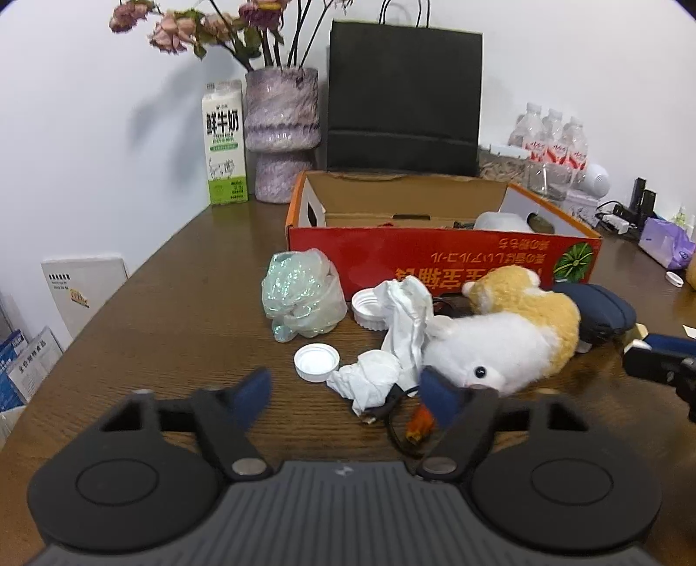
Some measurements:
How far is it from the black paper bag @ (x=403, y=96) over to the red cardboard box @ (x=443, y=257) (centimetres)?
Looks like 34.9 cm.
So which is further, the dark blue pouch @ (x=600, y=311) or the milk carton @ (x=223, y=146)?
The milk carton, I'd say.
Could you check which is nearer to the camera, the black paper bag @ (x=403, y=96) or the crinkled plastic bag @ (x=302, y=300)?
The closer one is the crinkled plastic bag.
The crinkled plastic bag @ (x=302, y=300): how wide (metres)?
About 0.058 m, judging by the image.
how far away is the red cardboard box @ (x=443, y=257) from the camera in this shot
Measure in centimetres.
26.9 cm or so.
